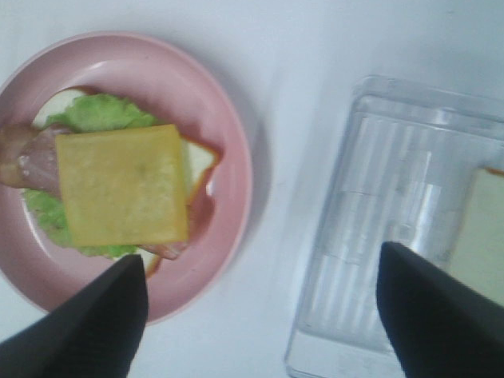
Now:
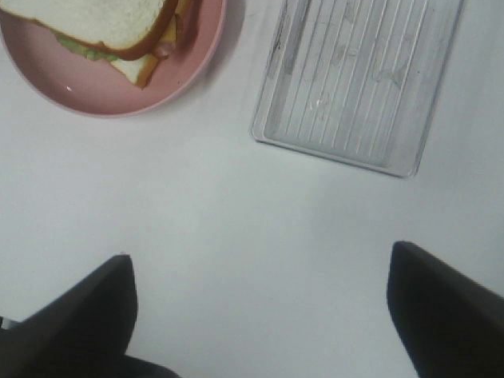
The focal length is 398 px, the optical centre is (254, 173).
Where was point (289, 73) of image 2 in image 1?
[325, 254]
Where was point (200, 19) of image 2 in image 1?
[218, 194]
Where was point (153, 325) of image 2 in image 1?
out of view
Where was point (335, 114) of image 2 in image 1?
hidden
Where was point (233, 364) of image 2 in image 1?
out of view
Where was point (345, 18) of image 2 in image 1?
[394, 189]
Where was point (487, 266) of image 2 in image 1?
out of view
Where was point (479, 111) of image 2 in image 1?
out of view
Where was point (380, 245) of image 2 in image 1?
out of view
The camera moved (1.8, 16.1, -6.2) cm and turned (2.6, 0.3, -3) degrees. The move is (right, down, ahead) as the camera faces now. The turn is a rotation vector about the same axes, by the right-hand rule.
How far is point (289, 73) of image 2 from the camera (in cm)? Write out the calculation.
Match in image 1: (325, 254)
Lens distortion: small
Corrected for the turn = (325, 254) rotated by (-2.6, -0.3, 3) degrees = (319, 277)
Parallax in y = 277 − 73 = 204 px
Pixels from centre = 277 − 173 = 104 px
Depth = (focal length × move down − pixels from centre × move ahead) / parallax = (398 × 16.1 − 104 × (-6.2)) / 204 = (6407.8 − (-644.8)) / 204 = 7052.6 / 204 = 34.6 cm
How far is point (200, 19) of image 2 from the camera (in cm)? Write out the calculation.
Match in image 1: (218, 194)
Lens distortion: small
Corrected for the turn = (218, 194) rotated by (-2.6, -0.3, 3) degrees = (214, 210)
Parallax in y = 210 − 19 = 191 px
Pixels from centre = 210 − 173 = 37 px
Depth = (focal length × move down − pixels from centre × move ahead) / parallax = (398 × 16.1 − 37 × (-6.2)) / 191 = (6407.8 − (-229.4)) / 191 = 6637.2 / 191 = 34.7 cm
